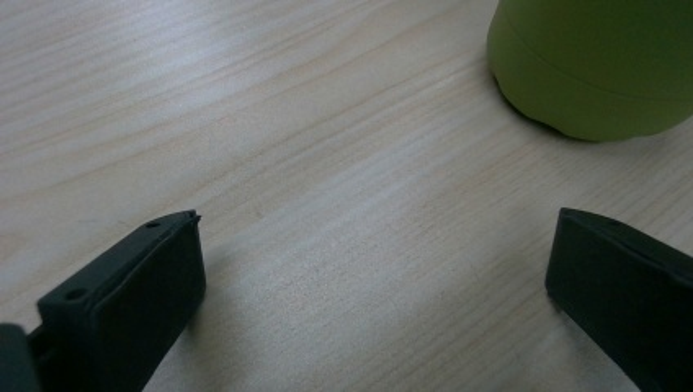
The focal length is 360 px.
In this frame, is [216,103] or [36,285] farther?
[216,103]

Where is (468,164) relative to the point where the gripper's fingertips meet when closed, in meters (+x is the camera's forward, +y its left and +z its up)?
(0.001, -0.030, 0.018)

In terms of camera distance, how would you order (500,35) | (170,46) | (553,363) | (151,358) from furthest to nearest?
(170,46) → (500,35) → (553,363) → (151,358)

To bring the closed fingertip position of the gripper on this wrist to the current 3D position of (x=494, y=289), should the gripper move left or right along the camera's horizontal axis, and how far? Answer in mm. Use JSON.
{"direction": "right", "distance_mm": 31}

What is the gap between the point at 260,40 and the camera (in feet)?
0.462

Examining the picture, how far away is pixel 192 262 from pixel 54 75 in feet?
0.359

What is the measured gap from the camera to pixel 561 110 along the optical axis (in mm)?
108

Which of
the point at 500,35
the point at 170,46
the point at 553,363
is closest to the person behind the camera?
the point at 553,363

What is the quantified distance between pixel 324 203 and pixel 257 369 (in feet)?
0.158

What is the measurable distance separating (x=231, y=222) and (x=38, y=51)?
111 mm

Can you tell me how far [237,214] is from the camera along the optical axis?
105 millimetres

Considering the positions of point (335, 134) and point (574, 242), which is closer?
point (574, 242)

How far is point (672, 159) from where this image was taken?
0.116 m

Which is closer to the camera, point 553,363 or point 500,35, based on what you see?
point 553,363

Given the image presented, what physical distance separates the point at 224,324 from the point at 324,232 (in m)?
0.036

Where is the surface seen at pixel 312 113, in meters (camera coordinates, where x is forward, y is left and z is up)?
(0.123, 0.012, 0.029)

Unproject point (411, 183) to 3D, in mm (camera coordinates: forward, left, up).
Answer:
(111, -20, 4)

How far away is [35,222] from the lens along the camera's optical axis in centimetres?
10.4

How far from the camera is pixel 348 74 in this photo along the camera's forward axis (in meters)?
0.132

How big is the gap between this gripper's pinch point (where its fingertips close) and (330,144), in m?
0.029

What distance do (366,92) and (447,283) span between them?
7.2 centimetres

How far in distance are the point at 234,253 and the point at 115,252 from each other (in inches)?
1.51

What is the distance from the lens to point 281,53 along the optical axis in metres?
0.137

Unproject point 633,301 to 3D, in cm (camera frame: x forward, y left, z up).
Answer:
(6.3, -5.1, -1.9)

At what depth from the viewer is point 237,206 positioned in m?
0.107

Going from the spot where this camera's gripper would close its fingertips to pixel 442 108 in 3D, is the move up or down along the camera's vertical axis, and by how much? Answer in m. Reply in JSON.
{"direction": "up", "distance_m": 0.038}

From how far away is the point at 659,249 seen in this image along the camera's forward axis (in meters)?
0.063
